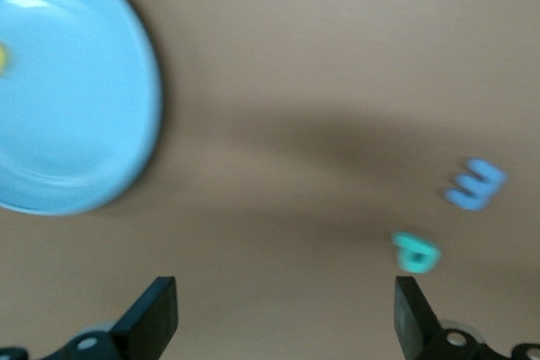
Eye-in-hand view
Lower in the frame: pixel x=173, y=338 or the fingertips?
pixel x=173, y=338

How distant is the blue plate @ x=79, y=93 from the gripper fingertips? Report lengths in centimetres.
approx 22.3 centimetres

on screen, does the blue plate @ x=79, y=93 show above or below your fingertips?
above

